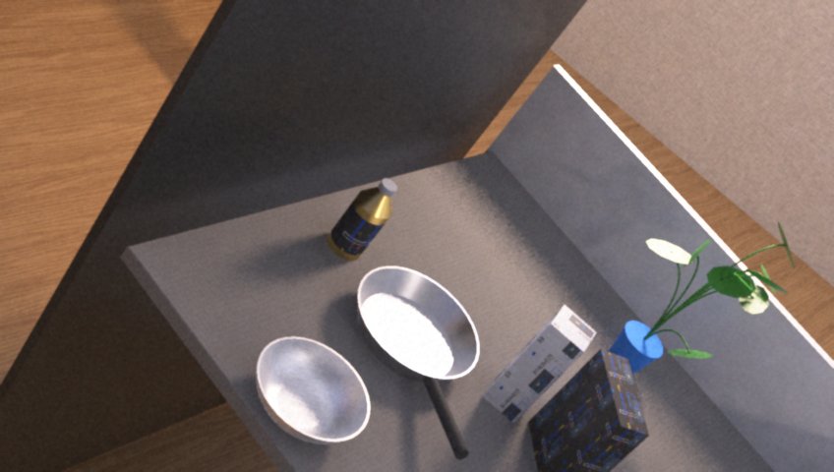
### Which is nearer to us in this shot, the bottle at 362,220 or the point at 258,469? Reply in plain English.
Looking at the bottle at 362,220 and the point at 258,469, the camera sits closer to the bottle at 362,220.

### Measure how far the bottle at 362,220 and the pan at 418,334 are from each other. Reply in plain English.
The bottle at 362,220 and the pan at 418,334 sit about 0.22 m from each other.

### the depth at the box at 539,364? Reply in plain English.
The estimated depth of the box at 539,364 from the camera is 2.15 m.

### When you look at this picture and think about how far things are from the camera, which would you say is nearer, the point at 245,444 or the pan at 418,334? Reply in plain English.
Measured from the camera, the closer of the point at 245,444 and the pan at 418,334 is the pan at 418,334.

